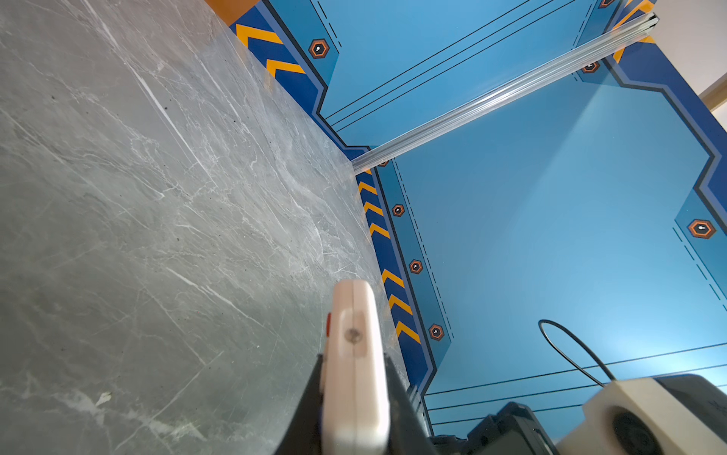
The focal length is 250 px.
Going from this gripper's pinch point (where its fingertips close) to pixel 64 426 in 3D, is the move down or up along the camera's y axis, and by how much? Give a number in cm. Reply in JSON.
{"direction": "down", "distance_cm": 5.8}

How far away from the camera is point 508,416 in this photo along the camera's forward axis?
0.548 ft

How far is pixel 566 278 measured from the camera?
68.8 cm

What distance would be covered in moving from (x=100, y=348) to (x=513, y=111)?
40.98 inches

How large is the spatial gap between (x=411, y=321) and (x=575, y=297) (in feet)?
1.458

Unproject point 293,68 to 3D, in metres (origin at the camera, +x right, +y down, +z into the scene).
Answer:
(-0.140, -0.334, 0.589)

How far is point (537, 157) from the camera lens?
30.52 inches

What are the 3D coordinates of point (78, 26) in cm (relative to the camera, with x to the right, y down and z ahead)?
(-24.0, -16.0, 22.1)

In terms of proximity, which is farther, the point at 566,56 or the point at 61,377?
the point at 566,56

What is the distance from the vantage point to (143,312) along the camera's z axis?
197 mm

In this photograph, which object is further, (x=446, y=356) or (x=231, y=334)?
(x=446, y=356)

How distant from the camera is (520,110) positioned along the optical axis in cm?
82.1

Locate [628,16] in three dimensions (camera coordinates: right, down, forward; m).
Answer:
(0.746, -0.521, 0.691)

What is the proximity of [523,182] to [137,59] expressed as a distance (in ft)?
2.966

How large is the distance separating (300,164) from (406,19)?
0.379m

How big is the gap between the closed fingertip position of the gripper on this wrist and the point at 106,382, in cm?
18.2

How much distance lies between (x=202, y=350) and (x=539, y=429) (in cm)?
26.7

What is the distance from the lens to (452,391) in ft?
2.454

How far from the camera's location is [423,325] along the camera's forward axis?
814mm

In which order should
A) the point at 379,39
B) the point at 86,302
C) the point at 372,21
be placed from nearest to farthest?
the point at 86,302
the point at 372,21
the point at 379,39

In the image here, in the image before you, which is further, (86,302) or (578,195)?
(578,195)

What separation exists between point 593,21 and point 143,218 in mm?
1067

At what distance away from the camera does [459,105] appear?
85.4 centimetres

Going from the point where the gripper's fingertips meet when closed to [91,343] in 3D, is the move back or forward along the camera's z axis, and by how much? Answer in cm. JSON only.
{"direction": "forward", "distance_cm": 7.2}

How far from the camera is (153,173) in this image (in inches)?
9.48

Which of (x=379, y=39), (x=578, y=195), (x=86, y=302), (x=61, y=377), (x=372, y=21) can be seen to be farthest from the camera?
(x=578, y=195)

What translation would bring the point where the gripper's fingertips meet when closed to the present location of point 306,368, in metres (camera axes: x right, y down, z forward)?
(-0.065, 0.134, 0.253)
